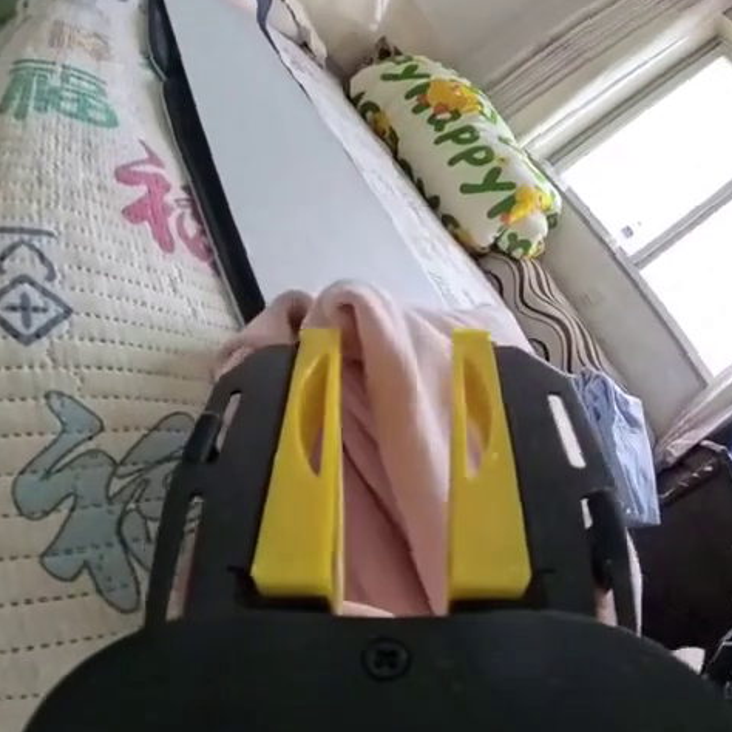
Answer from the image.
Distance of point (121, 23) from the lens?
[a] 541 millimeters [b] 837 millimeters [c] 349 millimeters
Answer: [c] 349 millimeters
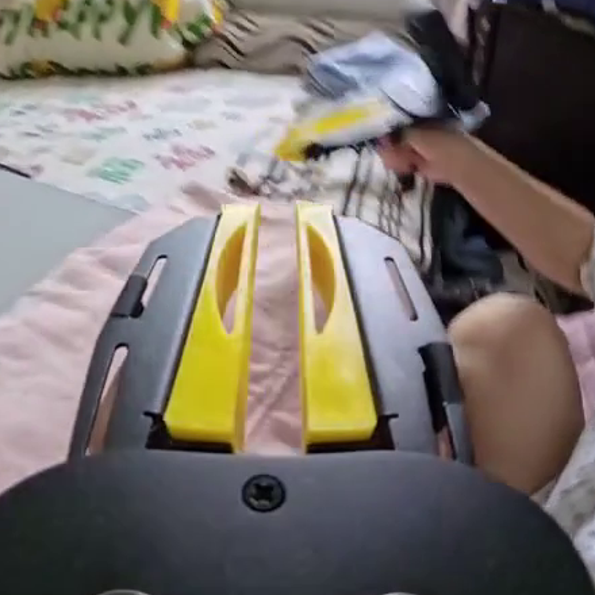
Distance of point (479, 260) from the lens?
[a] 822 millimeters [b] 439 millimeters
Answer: [a] 822 millimeters
